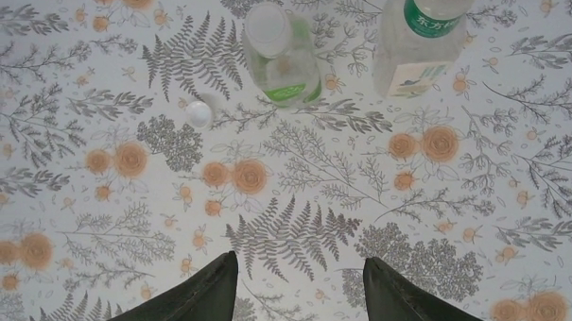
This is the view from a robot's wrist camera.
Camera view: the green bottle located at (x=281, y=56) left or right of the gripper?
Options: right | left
left
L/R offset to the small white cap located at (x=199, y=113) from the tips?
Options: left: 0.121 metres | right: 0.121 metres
left: 0.121 metres
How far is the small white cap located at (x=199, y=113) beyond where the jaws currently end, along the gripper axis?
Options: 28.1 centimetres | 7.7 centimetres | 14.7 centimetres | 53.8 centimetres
28.1 centimetres
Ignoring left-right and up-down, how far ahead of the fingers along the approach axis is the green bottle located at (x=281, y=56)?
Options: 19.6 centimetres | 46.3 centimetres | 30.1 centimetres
19.6 centimetres
